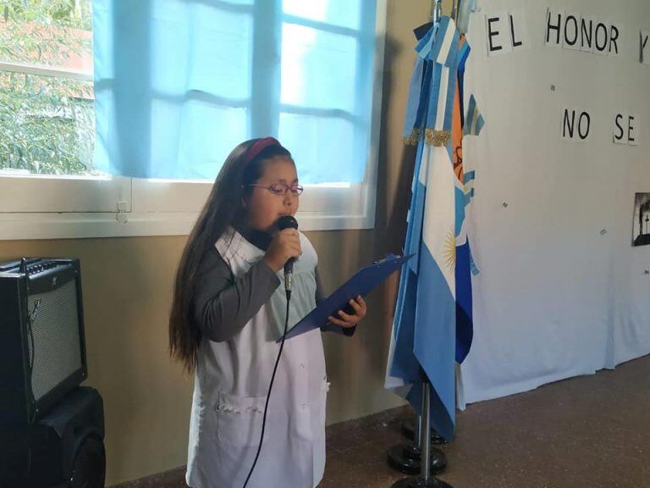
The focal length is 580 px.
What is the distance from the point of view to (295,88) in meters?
1.95

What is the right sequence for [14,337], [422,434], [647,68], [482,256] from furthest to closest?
[647,68]
[482,256]
[422,434]
[14,337]

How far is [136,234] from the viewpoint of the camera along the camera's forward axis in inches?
66.9

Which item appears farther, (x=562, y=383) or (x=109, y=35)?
(x=562, y=383)

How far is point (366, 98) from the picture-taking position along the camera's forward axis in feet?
7.10

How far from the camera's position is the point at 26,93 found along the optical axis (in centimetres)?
153

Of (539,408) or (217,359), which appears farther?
(539,408)

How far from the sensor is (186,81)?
1698 mm

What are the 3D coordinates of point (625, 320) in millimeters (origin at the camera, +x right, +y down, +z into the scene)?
(1742, 444, 3359)

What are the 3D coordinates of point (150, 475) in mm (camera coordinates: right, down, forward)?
(-550, 728, 1824)

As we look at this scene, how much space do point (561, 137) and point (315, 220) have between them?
147 centimetres

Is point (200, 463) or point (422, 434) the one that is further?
point (422, 434)

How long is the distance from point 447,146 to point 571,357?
1736 millimetres

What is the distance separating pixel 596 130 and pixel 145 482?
8.72 ft

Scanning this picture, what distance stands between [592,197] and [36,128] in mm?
2645

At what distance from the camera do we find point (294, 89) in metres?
1.94

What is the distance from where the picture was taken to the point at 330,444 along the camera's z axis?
87.8 inches

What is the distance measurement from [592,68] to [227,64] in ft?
6.73

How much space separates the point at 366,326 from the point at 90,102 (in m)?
1.31

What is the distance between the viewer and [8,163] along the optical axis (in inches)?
59.5

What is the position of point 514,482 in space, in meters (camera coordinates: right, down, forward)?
(0.66, 0.83, 2.03)

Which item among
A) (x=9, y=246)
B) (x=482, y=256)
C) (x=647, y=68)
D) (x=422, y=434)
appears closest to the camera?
(x=9, y=246)

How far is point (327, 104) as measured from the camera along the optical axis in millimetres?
2043
